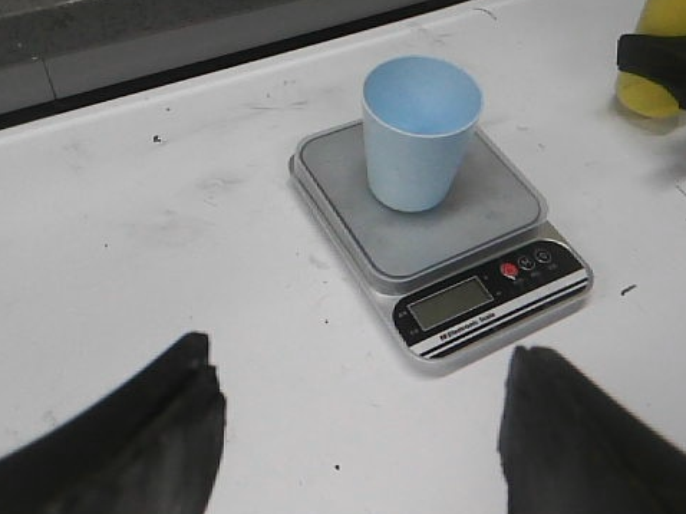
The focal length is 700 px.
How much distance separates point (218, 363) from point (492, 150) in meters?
0.25

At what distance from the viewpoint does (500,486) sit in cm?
40.0

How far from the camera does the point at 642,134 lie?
0.59m

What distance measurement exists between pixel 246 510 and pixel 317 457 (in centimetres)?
4.7

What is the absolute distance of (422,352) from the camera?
1.398 ft

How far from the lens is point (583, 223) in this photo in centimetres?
52.4

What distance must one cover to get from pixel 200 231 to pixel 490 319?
211 mm

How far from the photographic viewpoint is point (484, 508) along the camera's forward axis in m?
0.39

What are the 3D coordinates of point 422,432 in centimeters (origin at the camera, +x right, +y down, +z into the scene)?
(4.7, 10.3, 41.7)

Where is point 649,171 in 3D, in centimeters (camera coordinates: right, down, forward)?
(24.9, -6.9, 56.0)

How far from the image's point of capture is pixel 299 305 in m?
0.47

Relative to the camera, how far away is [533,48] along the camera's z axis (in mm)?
658

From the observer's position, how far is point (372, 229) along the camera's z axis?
46.3 centimetres

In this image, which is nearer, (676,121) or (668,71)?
(668,71)

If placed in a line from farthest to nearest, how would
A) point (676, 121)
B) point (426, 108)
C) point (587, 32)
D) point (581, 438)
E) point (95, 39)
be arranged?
1. point (587, 32)
2. point (676, 121)
3. point (95, 39)
4. point (426, 108)
5. point (581, 438)

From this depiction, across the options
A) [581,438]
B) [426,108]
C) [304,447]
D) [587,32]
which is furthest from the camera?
[587,32]

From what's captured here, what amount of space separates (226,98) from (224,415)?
50.4 centimetres

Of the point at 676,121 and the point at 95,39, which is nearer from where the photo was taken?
the point at 95,39

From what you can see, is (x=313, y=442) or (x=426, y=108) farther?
(x=426, y=108)

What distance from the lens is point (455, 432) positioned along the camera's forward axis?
0.42 meters

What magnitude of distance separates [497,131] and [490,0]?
0.20m

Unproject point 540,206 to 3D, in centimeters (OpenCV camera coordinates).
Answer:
(13.7, -3.5, 48.4)

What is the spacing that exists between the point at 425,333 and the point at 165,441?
349mm
